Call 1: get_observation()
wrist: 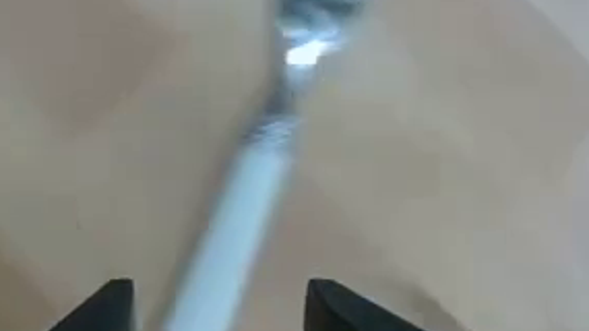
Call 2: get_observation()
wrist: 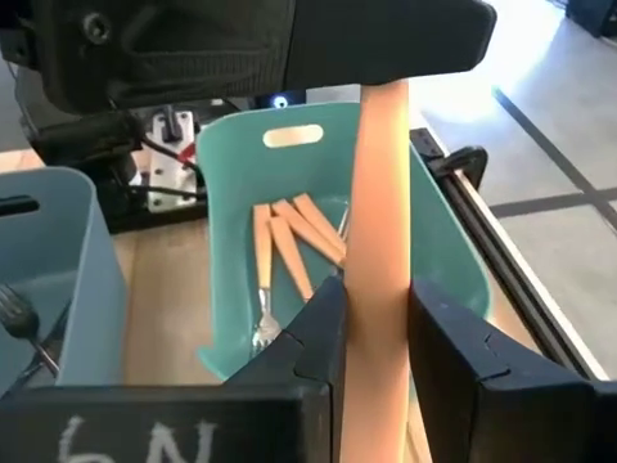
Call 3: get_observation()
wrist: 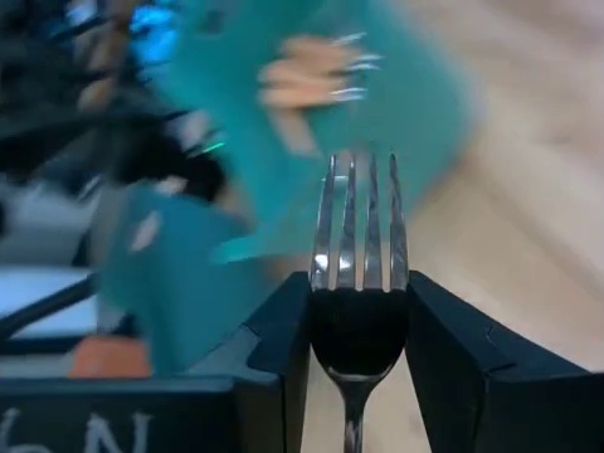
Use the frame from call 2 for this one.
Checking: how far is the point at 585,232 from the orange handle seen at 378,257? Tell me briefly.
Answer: Close to 1785 millimetres.
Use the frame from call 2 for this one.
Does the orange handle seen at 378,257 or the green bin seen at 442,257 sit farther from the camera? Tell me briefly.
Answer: Looks like the green bin.
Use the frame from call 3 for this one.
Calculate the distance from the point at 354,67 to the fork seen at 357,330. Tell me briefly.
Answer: 288 millimetres
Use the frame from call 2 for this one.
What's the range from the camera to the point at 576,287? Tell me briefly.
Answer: About 1363 millimetres from the camera.
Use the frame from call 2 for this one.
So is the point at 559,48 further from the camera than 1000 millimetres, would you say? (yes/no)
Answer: Yes.
